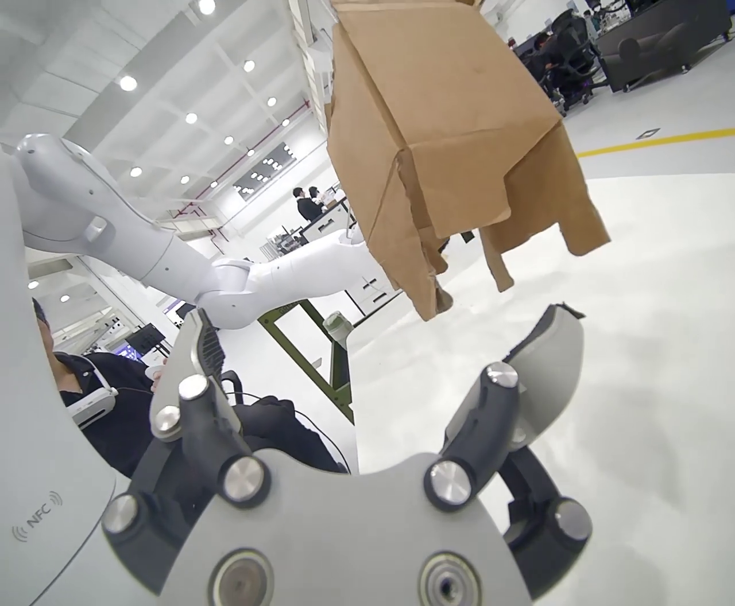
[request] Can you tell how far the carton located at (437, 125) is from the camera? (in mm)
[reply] 102mm
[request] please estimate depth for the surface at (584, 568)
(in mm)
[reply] 147mm
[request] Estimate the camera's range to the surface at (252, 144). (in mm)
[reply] 6112mm
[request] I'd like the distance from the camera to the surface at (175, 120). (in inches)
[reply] 183.3in
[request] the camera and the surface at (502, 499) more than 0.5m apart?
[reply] Nope
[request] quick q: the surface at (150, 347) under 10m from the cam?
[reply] Yep
